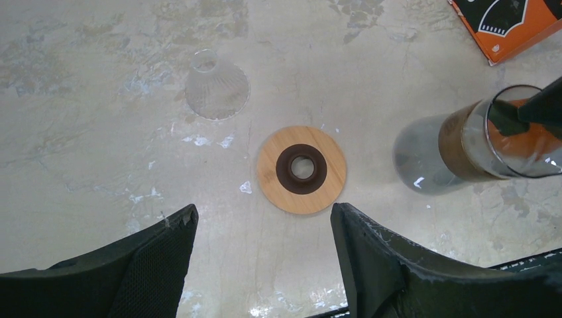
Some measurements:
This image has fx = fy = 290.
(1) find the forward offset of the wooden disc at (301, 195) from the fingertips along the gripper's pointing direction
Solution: Approx. 139 mm.
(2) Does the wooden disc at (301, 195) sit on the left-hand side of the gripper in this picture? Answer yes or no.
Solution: No.
